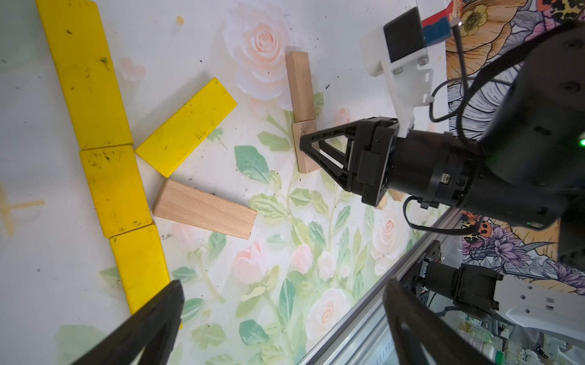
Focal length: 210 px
What is the projected distance from the fingertips to the pale wood block located at [183, 204] along the approach direction?
Options: 2 inches | 3 inches

3 inches

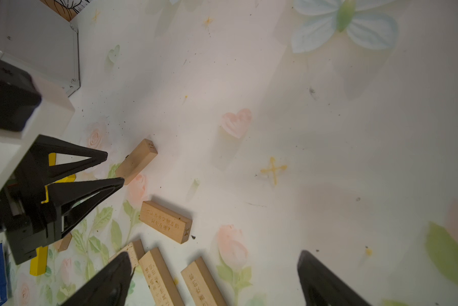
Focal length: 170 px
What is the projected distance from the fingertips to the pale wood block located at [173, 224] along the approach direction?
Options: 2 inches | 6 inches | 4 inches

4 inches

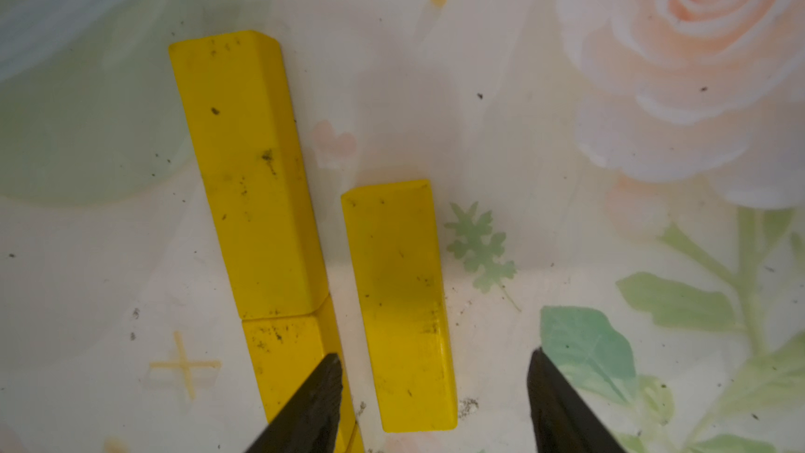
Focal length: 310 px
What is the projected distance from the fingertips to the yellow block located at [390, 212] along the approach direction?
Options: 3 inches | 1 inch

1 inch

